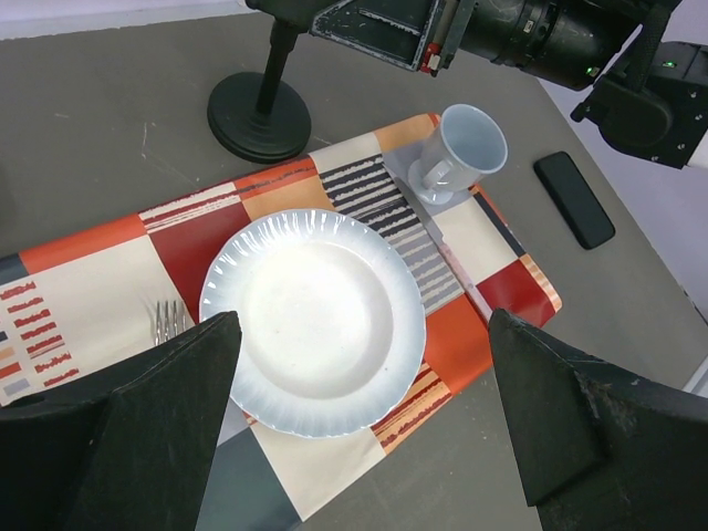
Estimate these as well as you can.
Q: Pixel column 58, row 166 is how far from the camera, in millimetres? No need to be exact. Return JSON.
A: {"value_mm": 383}
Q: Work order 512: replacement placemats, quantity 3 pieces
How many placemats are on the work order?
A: 3 pieces
Q: What's the distance from my viewpoint to the tabletop at pixel column 100, row 111, in millimetres? No need to be exact. Return JSON.
A: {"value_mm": 415}
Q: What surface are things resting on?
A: They are on a grey tabletop, partly covered by a colourful patterned placemat.
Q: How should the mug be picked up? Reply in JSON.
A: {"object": "mug", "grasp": "by the handle or around the body", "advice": "grip gently and keep it upright"}
Q: Please compare the phone at pixel column 573, row 199 and pixel column 325, row 313 and say which is nearer to the camera. Return JSON.
A: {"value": "pixel column 325, row 313"}
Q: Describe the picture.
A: A robot's gripper hovers over a grey table with a white plate, a fork, a knife and a mug on a patterned placemat, with a black phone nearby and another robotic device at the top.
